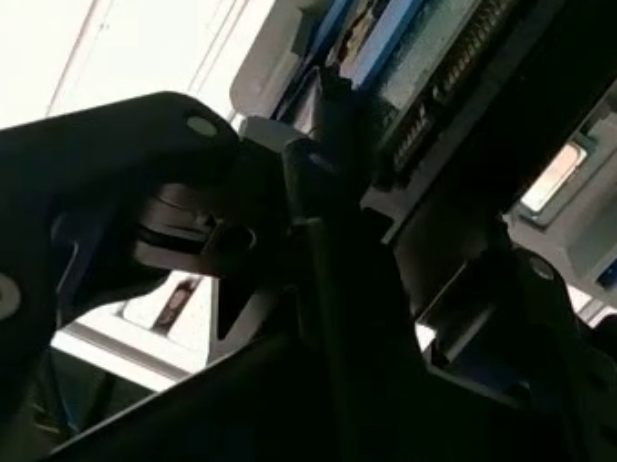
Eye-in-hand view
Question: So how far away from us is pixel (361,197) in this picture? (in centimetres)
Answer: 11.4

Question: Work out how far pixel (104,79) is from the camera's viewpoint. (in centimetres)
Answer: 27.6

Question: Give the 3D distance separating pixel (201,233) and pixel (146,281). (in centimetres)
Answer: 1.0

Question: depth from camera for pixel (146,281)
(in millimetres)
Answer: 105

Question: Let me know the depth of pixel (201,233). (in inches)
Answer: 4.3

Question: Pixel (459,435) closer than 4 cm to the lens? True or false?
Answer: False

